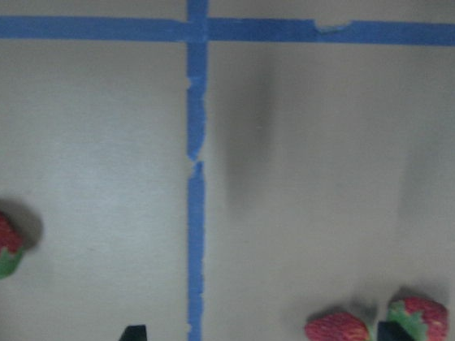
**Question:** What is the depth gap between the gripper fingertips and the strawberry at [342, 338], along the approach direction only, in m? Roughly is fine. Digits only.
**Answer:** 0.05

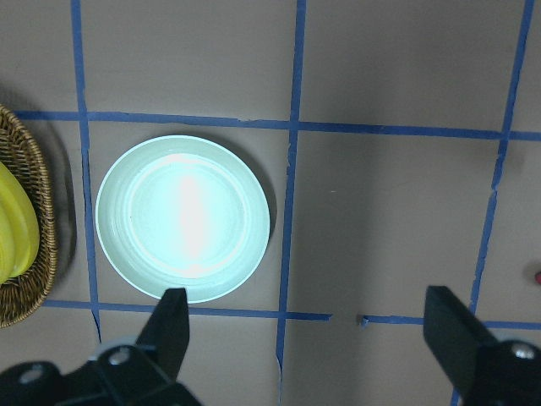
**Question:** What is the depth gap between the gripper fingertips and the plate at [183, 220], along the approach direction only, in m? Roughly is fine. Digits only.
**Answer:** 0.30

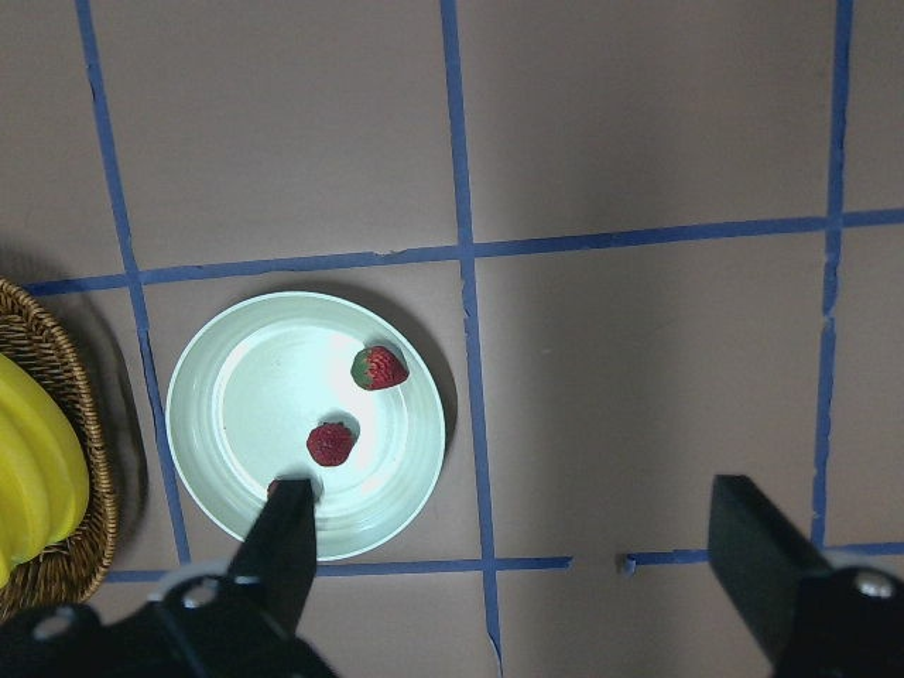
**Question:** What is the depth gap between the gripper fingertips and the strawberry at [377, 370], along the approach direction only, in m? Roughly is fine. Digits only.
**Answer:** 0.28

